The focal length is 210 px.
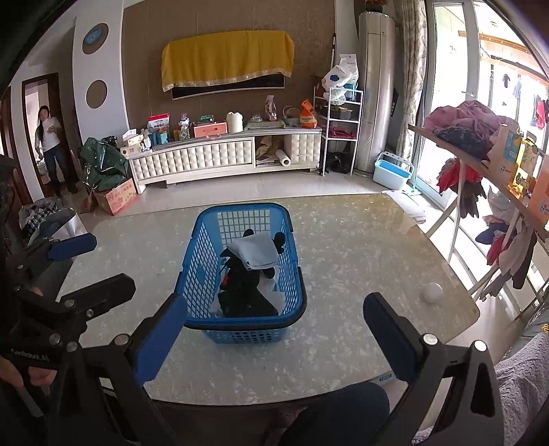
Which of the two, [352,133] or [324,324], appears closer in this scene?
[324,324]

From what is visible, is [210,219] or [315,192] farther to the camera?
[315,192]

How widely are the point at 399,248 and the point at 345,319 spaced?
297 millimetres

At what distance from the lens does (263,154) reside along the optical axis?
190.2 cm

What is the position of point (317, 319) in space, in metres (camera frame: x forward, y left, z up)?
(0.369, -0.080, -0.154)

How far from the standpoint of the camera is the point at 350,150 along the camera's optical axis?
6.201 feet

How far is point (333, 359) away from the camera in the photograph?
1.008ft

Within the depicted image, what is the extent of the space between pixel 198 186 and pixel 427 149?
222.1cm

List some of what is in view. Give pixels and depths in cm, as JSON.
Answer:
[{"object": "blue basket", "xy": [240, 323], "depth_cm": 22.5}, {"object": "table", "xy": [343, 247], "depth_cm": 52.1}]

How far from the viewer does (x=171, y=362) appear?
0.299 metres

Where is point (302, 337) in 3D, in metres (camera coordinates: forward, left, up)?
(0.342, -0.050, -0.177)

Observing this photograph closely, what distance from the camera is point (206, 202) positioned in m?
1.509

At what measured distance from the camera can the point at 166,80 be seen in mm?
1304

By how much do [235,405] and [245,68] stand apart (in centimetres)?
211.8

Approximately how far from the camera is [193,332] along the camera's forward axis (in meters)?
0.350

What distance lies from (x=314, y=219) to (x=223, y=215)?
0.287 metres

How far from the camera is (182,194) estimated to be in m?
1.630

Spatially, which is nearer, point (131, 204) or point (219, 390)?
point (219, 390)
